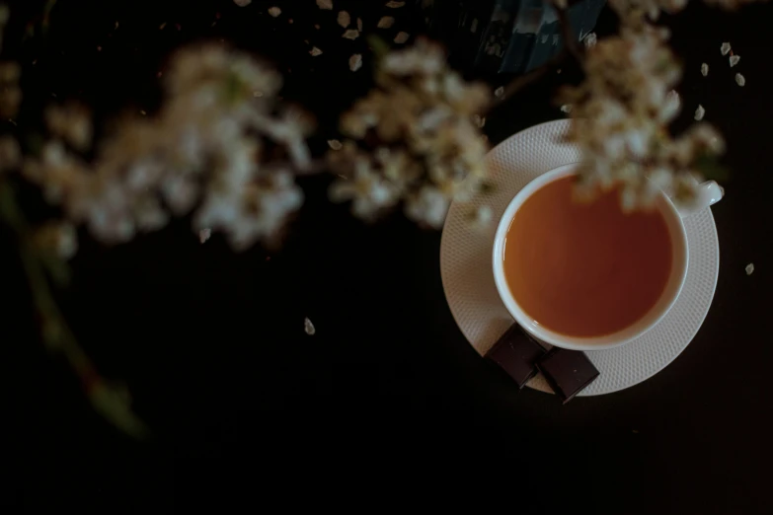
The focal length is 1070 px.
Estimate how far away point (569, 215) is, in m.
0.564
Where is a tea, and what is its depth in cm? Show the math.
Location: (585, 261)
Opposite edges: (504, 244), (668, 277)
Apparent size = √((668 - 504)² + (277 - 244)²) = 167 px
Actual size ≈ 8.9 cm
Distance = focal length × actual size / apparent size = 1070 × 8.9 / 167 = 57.0 cm
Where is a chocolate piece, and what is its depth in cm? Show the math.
Location: (567, 372)
Opposite edges: (540, 359), (591, 382)
Apparent size = √((591 - 540)² + (382 - 359)²) = 56 px
Actual size ≈ 3.0 cm
Distance = focal length × actual size / apparent size = 1070 × 3.0 / 56 = 57.3 cm
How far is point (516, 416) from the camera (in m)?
0.608
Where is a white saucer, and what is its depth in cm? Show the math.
Location: (484, 293)
Opposite edges: (452, 206), (693, 334)
Apparent size = √((693 - 452)² + (334 - 206)²) = 273 px
Actual size ≈ 14.6 cm
Distance = focal length × actual size / apparent size = 1070 × 14.6 / 273 = 57.2 cm
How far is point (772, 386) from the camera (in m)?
0.610
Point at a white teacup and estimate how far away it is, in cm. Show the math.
Location: (641, 324)
Opposite edges: (501, 294), (720, 197)
Apparent size = √((720 - 501)² + (294 - 197)²) = 240 px
Actual size ≈ 12.3 cm
Distance = focal length × actual size / apparent size = 1070 × 12.3 / 240 = 54.8 cm
